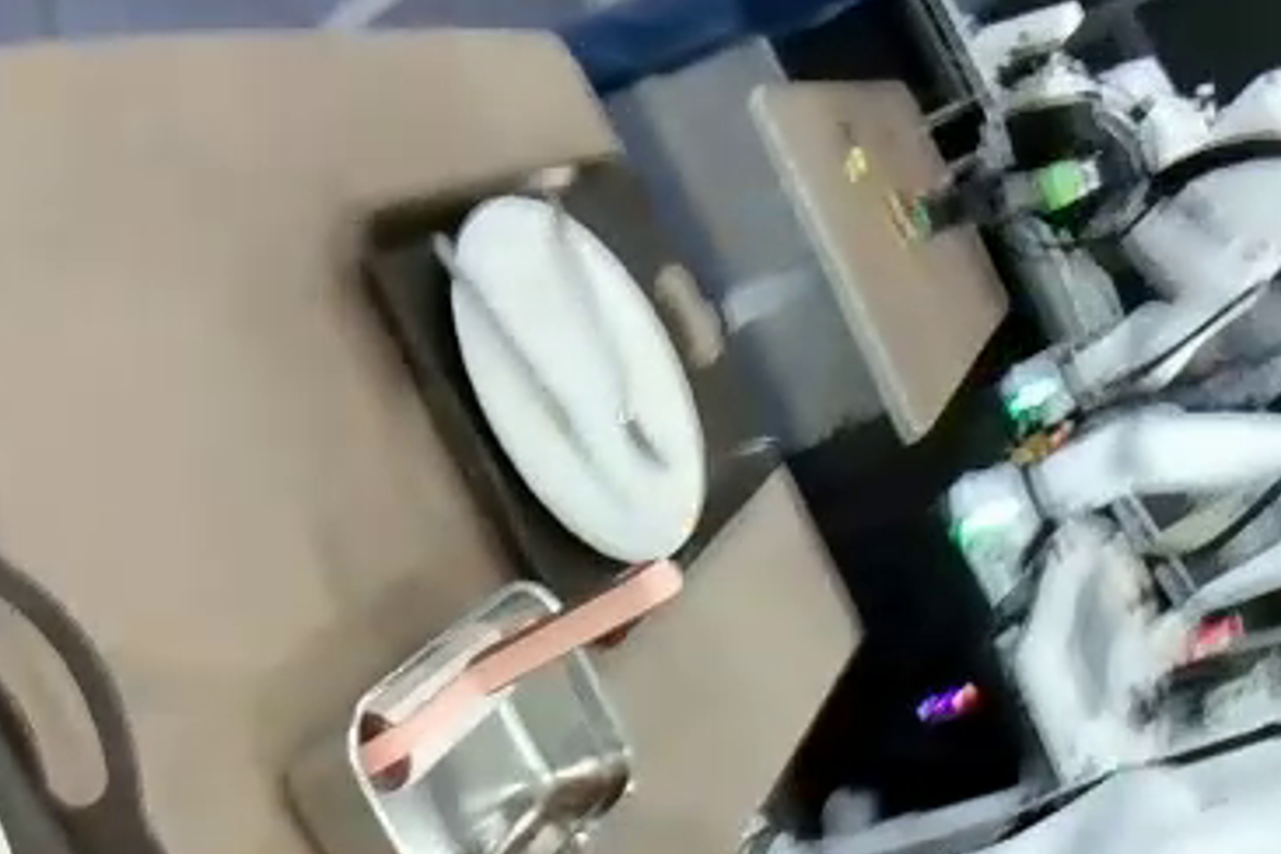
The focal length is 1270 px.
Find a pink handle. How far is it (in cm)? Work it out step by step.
Location: (400, 750)
Edge pixels: (361, 767), (670, 561)
Apparent size = √((670 − 361)² + (767 − 561)²) = 371 px
Physical size ≈ 15.7 cm
Distance from the camera = focal length × physical size ÷ apparent size = 1270 × 15.7 ÷ 371 = 53.7 cm
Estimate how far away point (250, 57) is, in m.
0.652
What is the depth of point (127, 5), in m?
1.766
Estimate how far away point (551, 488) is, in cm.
73.7
